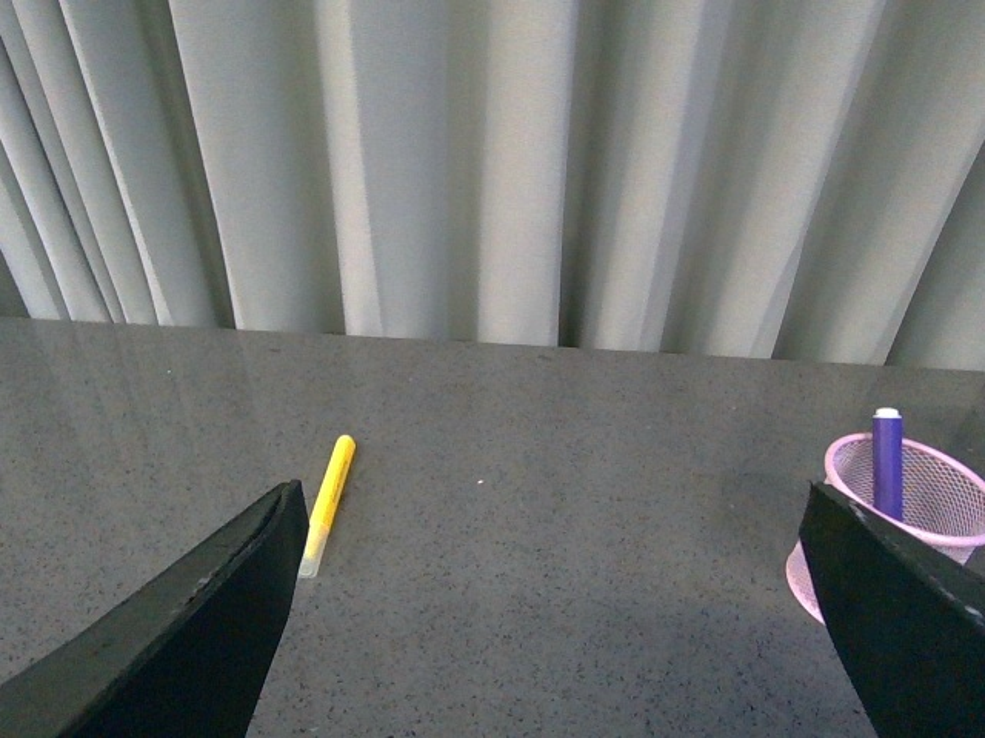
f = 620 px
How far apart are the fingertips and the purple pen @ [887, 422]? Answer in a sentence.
It measures 14.0in.
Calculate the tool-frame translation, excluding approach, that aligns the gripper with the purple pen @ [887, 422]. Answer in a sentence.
Shift 9.1in to the right and 5.5in down.
